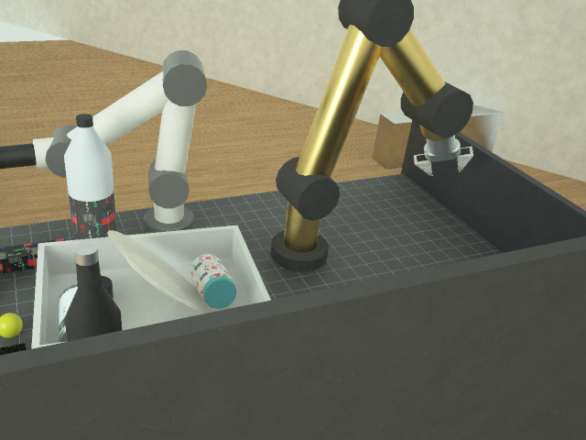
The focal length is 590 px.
Which is the more distant of the bolt near (15, 347) and the spot at (452, 363)? The bolt near (15, 347).
What is the distance between the camera and the bottle near (90, 182)? A rough figure will do. ~1.10 m.
So is the spot at (122, 120) further from the camera than 0.7 m, would you say? Yes.
